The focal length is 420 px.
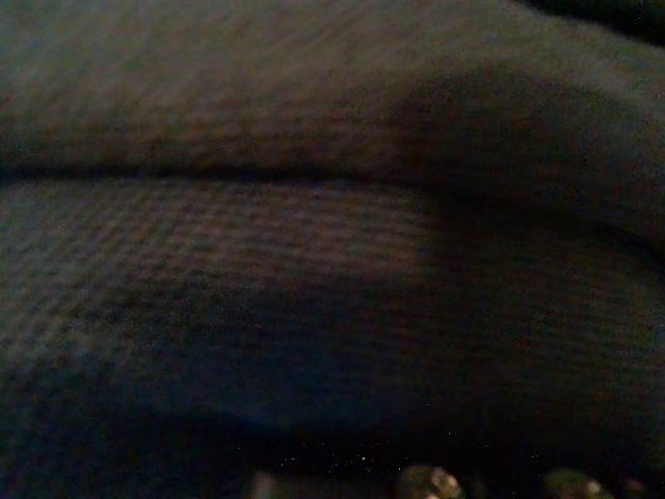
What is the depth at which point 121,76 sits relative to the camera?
0.069 meters

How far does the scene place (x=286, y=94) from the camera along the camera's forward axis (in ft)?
0.223

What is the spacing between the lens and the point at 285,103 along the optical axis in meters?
0.068

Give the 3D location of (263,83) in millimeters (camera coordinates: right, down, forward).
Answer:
(-11, -26, 68)

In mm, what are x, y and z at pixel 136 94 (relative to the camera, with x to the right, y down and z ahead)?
(-32, -25, 69)

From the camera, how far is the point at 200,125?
2.68 inches

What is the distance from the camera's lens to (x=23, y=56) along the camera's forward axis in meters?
0.069

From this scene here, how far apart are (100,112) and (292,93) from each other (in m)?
0.032

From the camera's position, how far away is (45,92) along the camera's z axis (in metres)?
0.068

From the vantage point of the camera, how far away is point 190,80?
0.069 m

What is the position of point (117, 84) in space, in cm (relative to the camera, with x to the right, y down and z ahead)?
(-3.6, -2.6, 6.9)

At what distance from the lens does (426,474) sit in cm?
6.2

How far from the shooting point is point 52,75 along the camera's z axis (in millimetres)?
69
